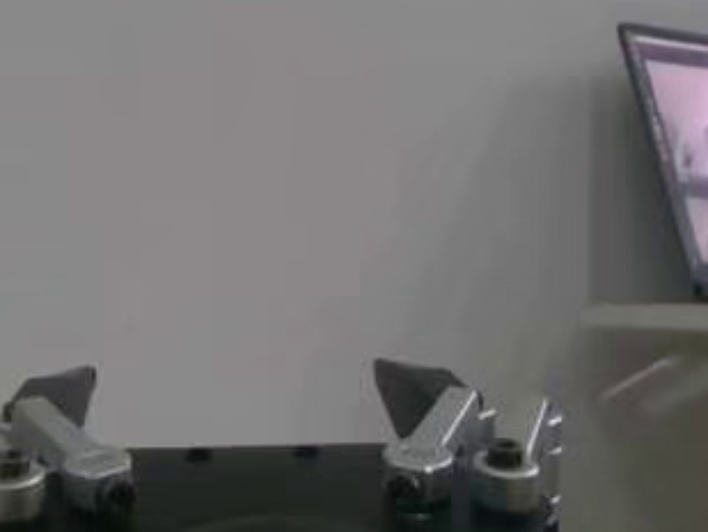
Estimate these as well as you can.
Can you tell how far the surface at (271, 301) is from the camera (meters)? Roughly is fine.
0.65m
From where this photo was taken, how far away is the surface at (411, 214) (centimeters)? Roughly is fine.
70cm
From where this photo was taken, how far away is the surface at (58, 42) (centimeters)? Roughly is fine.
57cm
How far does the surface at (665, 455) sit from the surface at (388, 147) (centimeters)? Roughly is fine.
40cm
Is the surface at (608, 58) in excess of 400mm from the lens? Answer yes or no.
yes
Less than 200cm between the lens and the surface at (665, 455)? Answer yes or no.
yes
